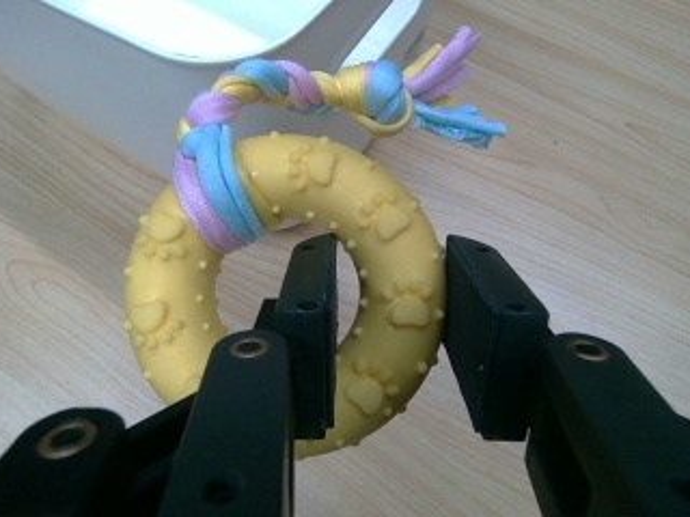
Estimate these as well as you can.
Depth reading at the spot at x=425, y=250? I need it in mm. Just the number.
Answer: 94
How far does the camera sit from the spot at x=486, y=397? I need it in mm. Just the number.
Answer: 77
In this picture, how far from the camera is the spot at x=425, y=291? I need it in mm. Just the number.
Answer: 93
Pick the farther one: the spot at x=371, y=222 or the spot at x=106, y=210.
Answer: spot at x=106, y=210
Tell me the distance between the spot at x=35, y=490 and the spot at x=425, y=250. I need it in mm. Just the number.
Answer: 71
